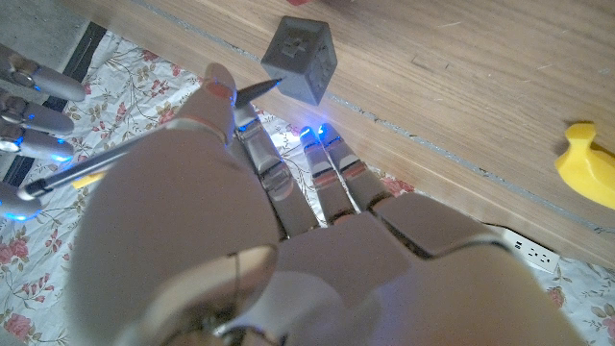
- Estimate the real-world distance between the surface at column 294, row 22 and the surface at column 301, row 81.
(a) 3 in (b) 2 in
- b
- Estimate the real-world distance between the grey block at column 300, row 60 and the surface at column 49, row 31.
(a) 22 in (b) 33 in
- b
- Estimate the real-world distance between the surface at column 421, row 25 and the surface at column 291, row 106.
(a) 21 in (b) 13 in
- b
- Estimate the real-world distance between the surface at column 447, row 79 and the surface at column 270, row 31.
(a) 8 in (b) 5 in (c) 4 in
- a
